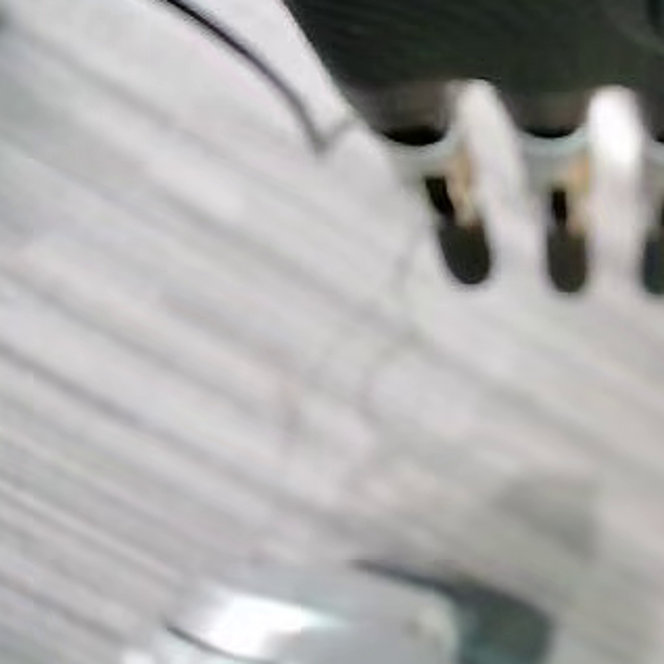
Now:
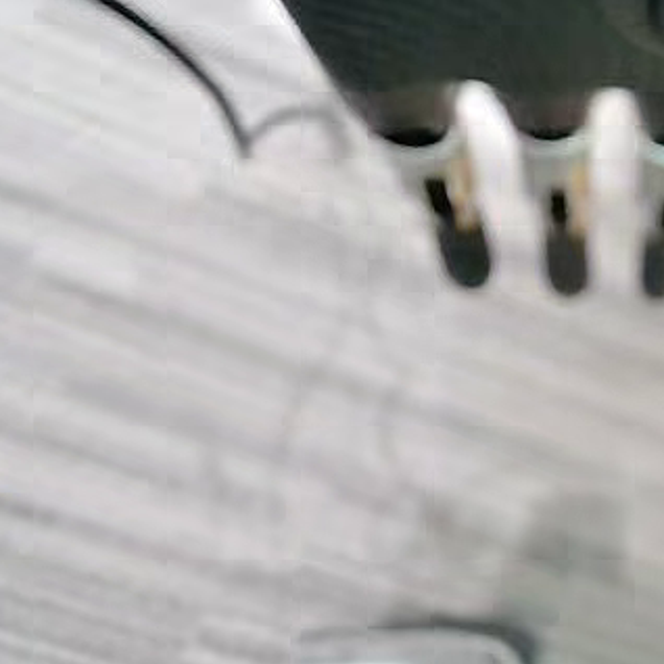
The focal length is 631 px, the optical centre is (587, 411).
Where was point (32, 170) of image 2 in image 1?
[159, 85]
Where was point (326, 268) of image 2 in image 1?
[416, 228]
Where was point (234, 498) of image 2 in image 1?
[300, 431]
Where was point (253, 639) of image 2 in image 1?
[298, 567]
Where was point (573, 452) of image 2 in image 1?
[616, 446]
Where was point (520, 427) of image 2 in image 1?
[572, 413]
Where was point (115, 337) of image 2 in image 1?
[214, 260]
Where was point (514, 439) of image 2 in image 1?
[564, 424]
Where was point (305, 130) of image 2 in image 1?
hidden
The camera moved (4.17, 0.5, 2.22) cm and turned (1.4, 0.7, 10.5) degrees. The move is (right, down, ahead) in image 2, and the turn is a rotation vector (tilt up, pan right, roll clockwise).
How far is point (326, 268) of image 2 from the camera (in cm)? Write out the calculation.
Same point in image 1: (416, 228)
Lens distortion: small
Corrected for the turn = (416, 228) rotated by (-1.4, -0.7, -10.5) degrees = (380, 279)
Shift in x = 380 - 326 = 54 px
Pixels from centre = 380 - 587 = -207 px
Depth = (focal length * move right - pixels from centre * move ahead) / shift = (631 * 4.17 - (-207) * 2.22) / 54 = (2631.27 - (-459.54)) / 54 = 3090.81 / 54 = 57.2 cm
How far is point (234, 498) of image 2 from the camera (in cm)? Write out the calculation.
Same point in image 1: (300, 431)
Lens distortion: small
Corrected for the turn = (300, 431) rotated by (-1.4, -0.7, -10.5) degrees = (300, 500)
Shift in x = 300 - 234 = 66 px
Pixels from centre = 300 - 587 = -287 px
Depth = (focal length * move right - pixels from centre * move ahead) / shift = (631 * 4.17 - (-287) * 2.22) / 66 = (2631.27 - (-637.14)) / 66 = 3268.41 / 66 = 49.5 cm
